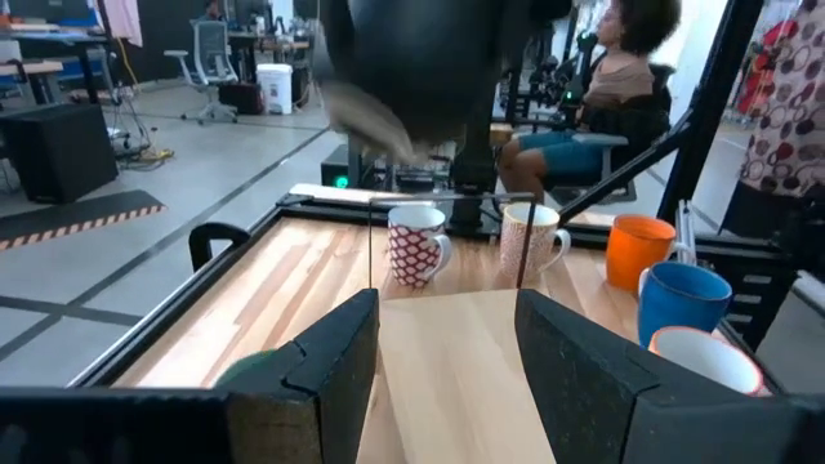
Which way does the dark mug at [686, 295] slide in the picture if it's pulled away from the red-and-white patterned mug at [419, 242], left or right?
Right.

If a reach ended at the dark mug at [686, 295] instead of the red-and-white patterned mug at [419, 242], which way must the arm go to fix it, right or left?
Left.

